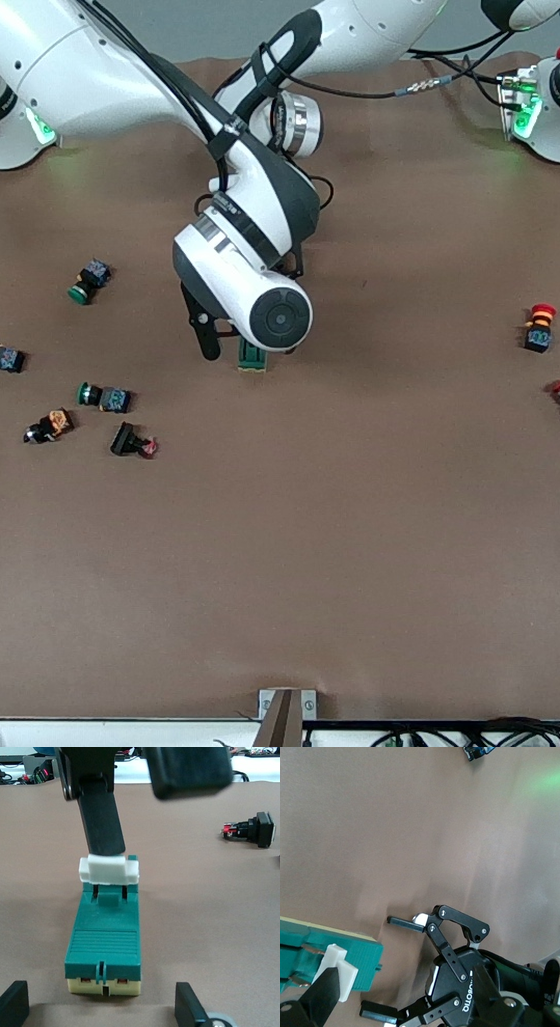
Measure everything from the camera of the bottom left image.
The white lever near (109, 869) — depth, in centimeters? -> Around 17.1 centimeters.
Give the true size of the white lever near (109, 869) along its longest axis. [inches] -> Around 1.7 inches.
